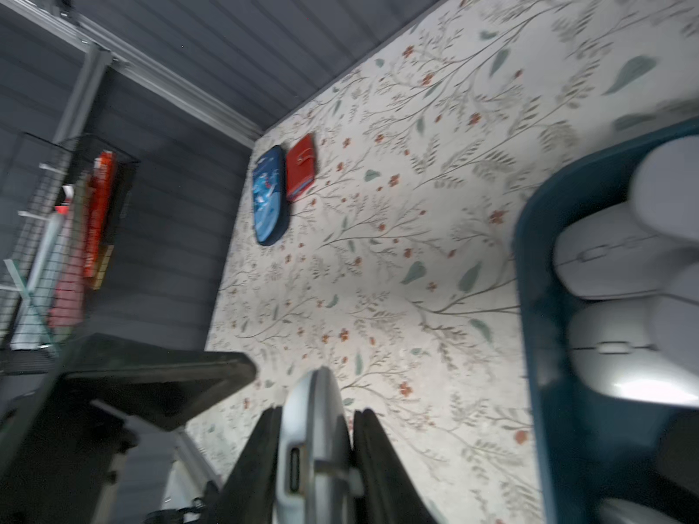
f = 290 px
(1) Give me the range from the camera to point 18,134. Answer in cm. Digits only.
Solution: 49.0
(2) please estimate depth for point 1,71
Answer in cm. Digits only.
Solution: 47.6
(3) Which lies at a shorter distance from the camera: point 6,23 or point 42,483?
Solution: point 42,483
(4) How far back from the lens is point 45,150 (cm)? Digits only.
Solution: 51.5
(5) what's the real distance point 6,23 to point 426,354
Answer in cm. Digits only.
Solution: 89.8
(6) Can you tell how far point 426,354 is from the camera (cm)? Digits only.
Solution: 30.6
